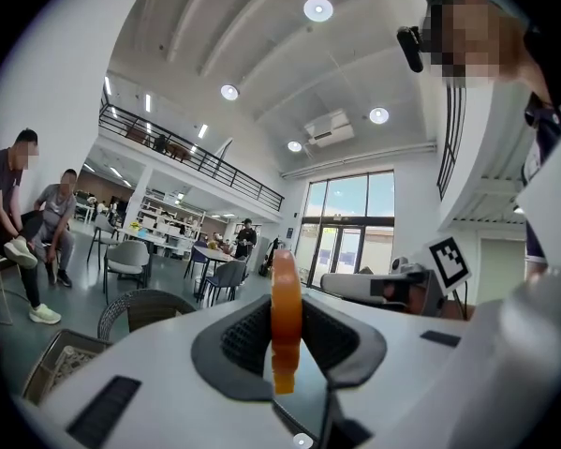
What is the depth value of the spot at pixel (x=298, y=171)? Give it in feet. Round it. Spell it out.
twenty feet

Where along the depth axis is the spot at pixel (x=187, y=231), counting from the camera? Give it in feet. Round it. Spell it out.
fourteen feet

Compute the depth of the spot at pixel (x=221, y=126) in camera coordinates. Give it in feet. Round it. Spell it out.
sixteen feet

Depth reading at the spot at pixel (x=322, y=127)? Give it in feet. Round it. Spell it out.
thirteen feet

The spot at pixel (x=203, y=280) is how far from the camera? Give it in feet. Round it. Spell it out.
six feet

Is the spot at pixel (x=333, y=181) in excess of 10 feet from the lens?
yep

How far from the camera would you say the spot at pixel (x=336, y=248) is? Give it in feet. Round it. Spell it out.
fifteen feet

